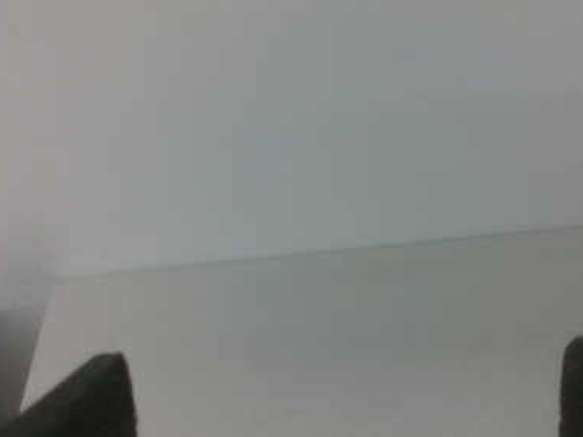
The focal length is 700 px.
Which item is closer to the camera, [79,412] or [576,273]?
[79,412]

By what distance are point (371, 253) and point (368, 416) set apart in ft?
0.66

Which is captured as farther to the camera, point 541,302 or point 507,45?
point 541,302

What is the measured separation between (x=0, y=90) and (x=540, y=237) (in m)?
0.54

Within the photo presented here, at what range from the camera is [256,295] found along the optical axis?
0.70m

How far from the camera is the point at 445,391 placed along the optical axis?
589mm

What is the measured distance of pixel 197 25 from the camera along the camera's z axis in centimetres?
58.5

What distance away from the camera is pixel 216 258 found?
73.2cm

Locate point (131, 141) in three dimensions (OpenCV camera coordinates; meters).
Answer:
(-0.144, -0.069, 0.643)

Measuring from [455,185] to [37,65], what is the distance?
0.39m

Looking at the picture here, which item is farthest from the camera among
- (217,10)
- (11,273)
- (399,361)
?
(11,273)

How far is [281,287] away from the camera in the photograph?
27.84 inches

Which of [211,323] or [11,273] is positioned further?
[11,273]

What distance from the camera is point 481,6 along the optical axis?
22.98 inches

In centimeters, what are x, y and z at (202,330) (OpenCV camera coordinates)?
(-8.4, 10.7, 67.1)

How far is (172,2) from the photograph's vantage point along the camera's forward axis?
0.57 metres

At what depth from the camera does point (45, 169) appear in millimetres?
656

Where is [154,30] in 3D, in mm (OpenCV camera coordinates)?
(-112, -155, 586)

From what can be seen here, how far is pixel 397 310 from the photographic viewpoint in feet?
2.19

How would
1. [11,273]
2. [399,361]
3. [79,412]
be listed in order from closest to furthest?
[79,412], [399,361], [11,273]

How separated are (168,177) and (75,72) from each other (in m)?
0.12

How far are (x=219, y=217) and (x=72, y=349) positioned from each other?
7.20 inches

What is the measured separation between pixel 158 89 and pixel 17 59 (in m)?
0.11
